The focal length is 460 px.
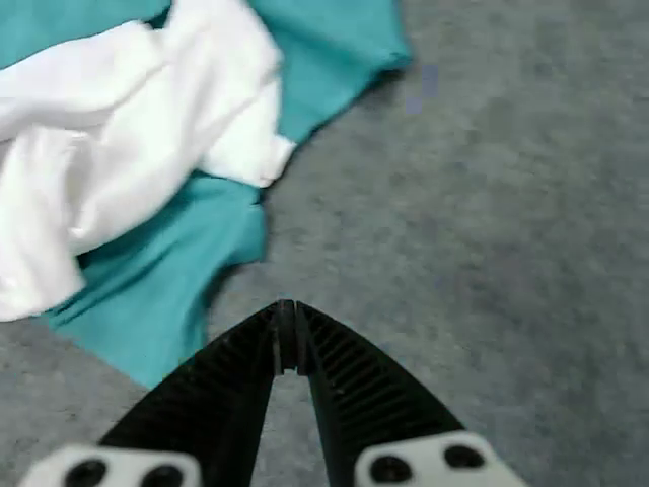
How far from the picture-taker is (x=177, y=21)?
26.3 centimetres

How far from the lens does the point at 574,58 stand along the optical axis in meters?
0.27

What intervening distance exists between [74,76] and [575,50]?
290 millimetres

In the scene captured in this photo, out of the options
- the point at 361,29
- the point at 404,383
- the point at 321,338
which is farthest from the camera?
the point at 361,29

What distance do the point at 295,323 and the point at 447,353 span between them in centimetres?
18.1

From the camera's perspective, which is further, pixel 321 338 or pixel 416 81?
pixel 416 81

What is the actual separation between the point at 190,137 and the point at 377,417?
21.7 cm

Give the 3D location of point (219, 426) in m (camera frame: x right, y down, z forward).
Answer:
(-0.017, 0.035, 0.085)

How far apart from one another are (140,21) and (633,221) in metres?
0.31

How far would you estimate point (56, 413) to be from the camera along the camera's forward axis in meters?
0.28

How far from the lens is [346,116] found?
0.903ft

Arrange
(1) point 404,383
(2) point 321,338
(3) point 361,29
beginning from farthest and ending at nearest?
1. (3) point 361,29
2. (2) point 321,338
3. (1) point 404,383

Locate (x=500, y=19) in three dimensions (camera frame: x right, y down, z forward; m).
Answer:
(0.111, -0.128, 0.272)

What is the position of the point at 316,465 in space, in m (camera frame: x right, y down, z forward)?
(0.003, 0.136, 0.278)

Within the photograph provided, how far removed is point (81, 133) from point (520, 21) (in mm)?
261

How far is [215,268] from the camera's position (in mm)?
267

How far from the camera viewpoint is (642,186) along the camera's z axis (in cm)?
27.6

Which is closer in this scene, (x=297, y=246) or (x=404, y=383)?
(x=404, y=383)

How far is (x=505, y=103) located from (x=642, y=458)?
9.10 inches

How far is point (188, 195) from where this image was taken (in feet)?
0.90

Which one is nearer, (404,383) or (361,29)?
(404,383)

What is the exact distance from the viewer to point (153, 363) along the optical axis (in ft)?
0.87

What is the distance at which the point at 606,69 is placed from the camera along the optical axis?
0.27 m
